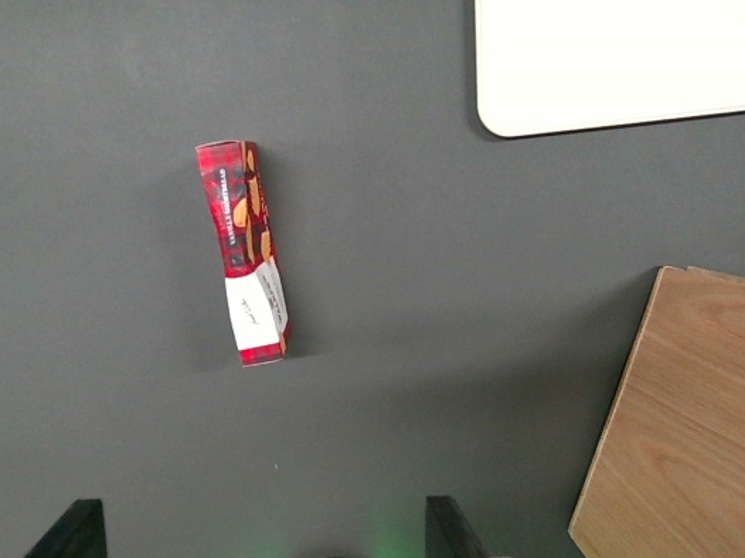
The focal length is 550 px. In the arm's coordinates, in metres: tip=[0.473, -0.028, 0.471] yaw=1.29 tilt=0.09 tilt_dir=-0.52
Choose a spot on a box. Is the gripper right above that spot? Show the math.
Box: at (230, 164)
Spot straight below the gripper: (296, 267)
Gap right in the image: about -0.057 m
Gap up in the image: about 0.108 m
Image right, in the arm's axes = (cos(yaw), sin(yaw)) = (cos(1.29), sin(1.29)) = (0.277, 0.961)
Image up, in the arm's axes = (-sin(yaw), cos(yaw)) = (-0.961, 0.277)
Move = gap right * image right + gap up * image up = -0.057 * (0.277, 0.961) + 0.108 * (-0.961, 0.277) = (-0.120, -0.025) m
Goal = tip + move = (0.473, -0.028) + (-0.120, -0.025) = (0.353, -0.053) m
Distance to move = sqrt((-0.120)^2 + (-0.025)^2) = 0.123 m
Lined up (within 0.02 m)? 0.123 >= 0.02, so no
